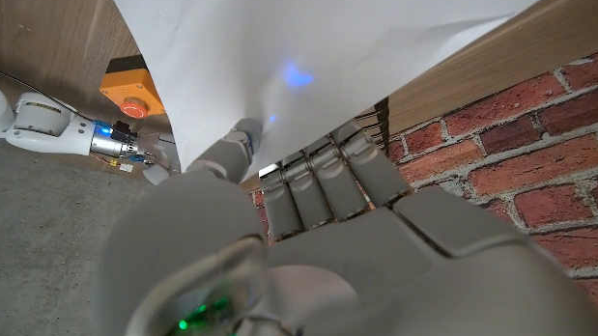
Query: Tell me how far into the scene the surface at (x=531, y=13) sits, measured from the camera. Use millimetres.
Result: 347 millimetres
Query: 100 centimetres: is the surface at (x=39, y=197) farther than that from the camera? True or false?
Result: False
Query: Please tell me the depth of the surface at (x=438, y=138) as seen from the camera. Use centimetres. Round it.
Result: 55 centimetres
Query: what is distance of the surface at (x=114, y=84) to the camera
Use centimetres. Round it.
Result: 32 centimetres
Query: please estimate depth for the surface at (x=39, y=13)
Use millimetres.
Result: 279 millimetres
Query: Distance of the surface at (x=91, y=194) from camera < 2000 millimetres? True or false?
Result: True
